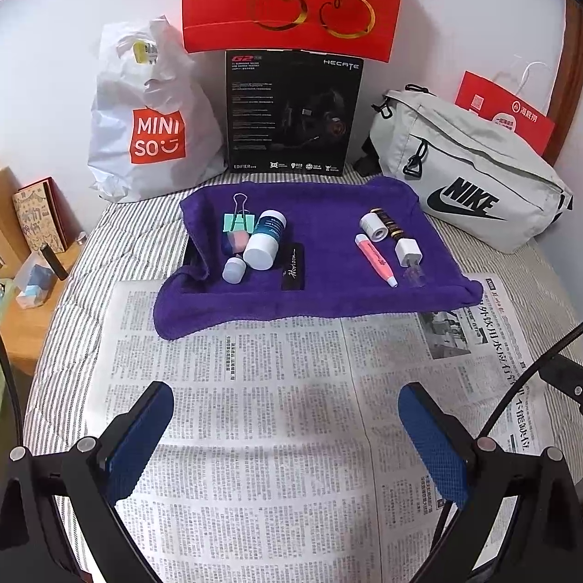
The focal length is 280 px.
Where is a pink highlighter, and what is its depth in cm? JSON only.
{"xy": [375, 258], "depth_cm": 33.9}
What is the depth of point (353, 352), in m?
0.283
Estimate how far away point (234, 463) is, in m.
0.206
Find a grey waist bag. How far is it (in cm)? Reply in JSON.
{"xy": [469, 171], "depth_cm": 34.5}
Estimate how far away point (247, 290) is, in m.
0.314
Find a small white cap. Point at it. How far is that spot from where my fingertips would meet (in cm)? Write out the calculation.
Where the fingertips would meet: pixel (286, 378), depth ≈ 13.1 cm
Small white cap: pixel (234, 270), depth ≈ 30.6 cm
Forward = object depth - fingertip depth = 30.6 - 13.1 = 17.5 cm
Right of the fingertips ≈ -5.8 cm
Down from the fingertips ≈ -7.4 cm
Total distance = sqrt(forward^2 + right^2 + down^2) = sqrt(17.5^2 + (-5.8)^2 + (-7.4)^2) = 19.9 cm
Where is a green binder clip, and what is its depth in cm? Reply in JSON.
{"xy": [239, 220], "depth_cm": 36.1}
